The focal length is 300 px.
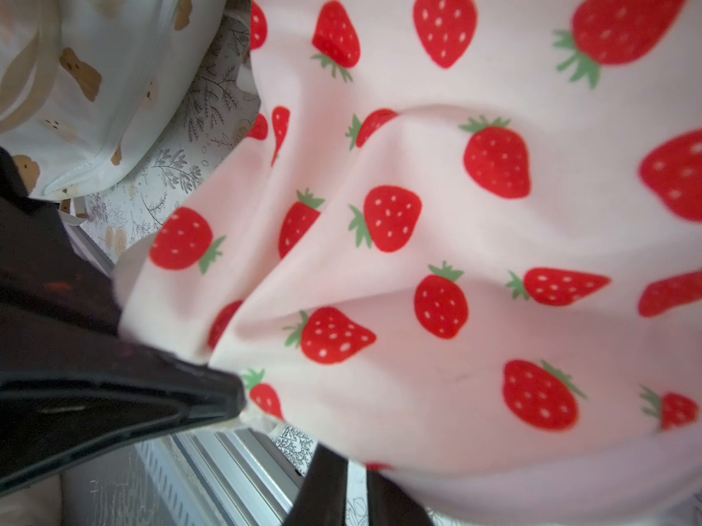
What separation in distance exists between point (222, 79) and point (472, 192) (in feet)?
0.79

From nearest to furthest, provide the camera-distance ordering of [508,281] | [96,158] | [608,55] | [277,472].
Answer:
[608,55]
[508,281]
[277,472]
[96,158]

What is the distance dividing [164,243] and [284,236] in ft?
0.10

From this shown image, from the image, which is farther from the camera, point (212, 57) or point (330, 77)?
point (212, 57)

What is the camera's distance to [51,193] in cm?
33.0

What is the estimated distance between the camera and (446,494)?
0.198 ft

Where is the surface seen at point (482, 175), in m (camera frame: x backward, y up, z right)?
(-0.077, 0.021, 0.035)

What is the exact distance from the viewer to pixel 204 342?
0.08 meters

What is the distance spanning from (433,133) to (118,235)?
0.42 m

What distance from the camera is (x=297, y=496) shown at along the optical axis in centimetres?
6.2

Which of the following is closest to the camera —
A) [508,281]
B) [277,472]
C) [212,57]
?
[508,281]

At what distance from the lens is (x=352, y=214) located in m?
0.08

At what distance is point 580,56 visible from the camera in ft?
0.21

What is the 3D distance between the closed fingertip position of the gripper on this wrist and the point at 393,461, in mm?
34

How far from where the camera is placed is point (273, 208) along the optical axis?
0.08 metres

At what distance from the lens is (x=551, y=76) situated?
67 millimetres

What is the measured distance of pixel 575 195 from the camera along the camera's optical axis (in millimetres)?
72

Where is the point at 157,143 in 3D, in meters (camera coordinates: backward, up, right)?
(-0.302, 0.114, -0.197)

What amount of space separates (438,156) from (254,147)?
58 millimetres

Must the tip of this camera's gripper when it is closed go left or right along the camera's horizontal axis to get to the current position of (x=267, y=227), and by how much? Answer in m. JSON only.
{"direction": "left", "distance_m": 0.025}

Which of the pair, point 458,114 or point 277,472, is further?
point 277,472

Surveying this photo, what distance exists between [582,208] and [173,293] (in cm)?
10.6

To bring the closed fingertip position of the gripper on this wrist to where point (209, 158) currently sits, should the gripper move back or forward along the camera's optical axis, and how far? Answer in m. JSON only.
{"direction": "forward", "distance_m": 0.154}

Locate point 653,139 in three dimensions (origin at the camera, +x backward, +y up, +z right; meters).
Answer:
(-0.063, 0.025, 0.066)

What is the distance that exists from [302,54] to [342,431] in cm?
10.0

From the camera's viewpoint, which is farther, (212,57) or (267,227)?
(212,57)

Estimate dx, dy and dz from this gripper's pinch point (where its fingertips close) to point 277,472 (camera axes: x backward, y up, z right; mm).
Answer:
(-104, -81, -51)
